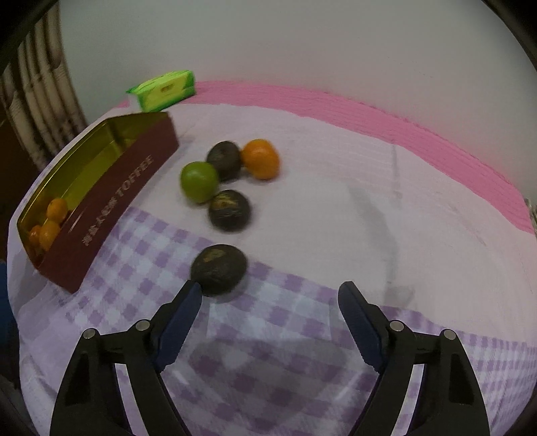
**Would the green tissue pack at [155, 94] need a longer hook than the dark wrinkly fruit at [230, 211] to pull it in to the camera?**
Yes

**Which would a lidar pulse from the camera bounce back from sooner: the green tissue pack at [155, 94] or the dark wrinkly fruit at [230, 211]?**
The dark wrinkly fruit

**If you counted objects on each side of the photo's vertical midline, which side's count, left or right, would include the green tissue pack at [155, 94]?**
Left

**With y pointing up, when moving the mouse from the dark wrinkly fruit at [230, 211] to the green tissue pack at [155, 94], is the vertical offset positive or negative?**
Positive

